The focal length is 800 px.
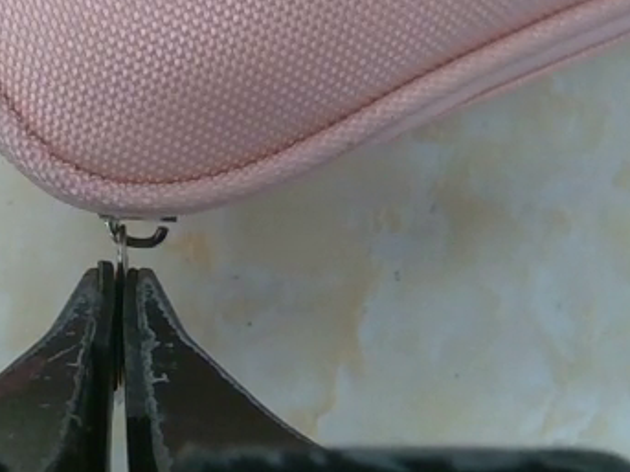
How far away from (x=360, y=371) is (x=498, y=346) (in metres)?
0.042

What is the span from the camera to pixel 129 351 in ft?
0.343

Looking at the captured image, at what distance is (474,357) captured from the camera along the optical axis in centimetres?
25.2

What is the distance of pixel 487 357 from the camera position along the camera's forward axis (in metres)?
0.253

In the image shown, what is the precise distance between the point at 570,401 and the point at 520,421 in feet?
0.054

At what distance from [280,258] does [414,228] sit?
40 millimetres

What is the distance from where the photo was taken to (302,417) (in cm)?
23.9

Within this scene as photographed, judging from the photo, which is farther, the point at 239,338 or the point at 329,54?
the point at 239,338

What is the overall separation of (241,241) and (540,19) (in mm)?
113

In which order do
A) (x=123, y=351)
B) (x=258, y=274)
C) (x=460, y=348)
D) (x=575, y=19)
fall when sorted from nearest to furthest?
(x=123, y=351)
(x=575, y=19)
(x=258, y=274)
(x=460, y=348)

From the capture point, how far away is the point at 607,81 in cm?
25.2

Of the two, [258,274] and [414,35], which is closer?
[414,35]

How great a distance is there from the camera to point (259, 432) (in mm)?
80

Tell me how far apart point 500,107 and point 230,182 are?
0.139 meters

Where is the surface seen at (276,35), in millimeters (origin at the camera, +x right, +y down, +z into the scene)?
(-6, -30, 118)

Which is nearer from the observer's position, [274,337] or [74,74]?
[74,74]

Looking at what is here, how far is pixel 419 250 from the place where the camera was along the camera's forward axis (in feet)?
0.795

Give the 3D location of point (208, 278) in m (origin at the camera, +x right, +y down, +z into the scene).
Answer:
(-0.031, 0.012, 0.225)

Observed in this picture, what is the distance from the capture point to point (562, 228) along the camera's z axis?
0.835ft

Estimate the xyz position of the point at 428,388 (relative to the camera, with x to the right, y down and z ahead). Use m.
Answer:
(0.032, 0.044, 0.249)

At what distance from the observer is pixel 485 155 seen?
0.802 feet

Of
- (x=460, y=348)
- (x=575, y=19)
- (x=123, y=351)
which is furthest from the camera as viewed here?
(x=460, y=348)
